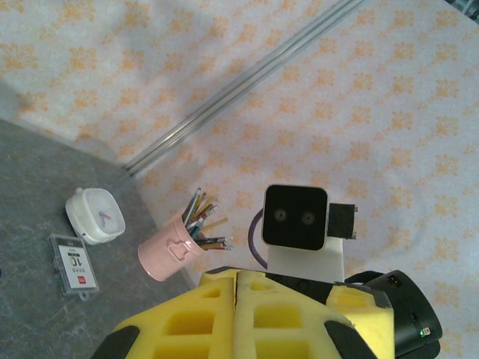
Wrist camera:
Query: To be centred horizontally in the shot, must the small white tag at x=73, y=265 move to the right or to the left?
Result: right
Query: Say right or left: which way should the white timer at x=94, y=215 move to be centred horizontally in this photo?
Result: right
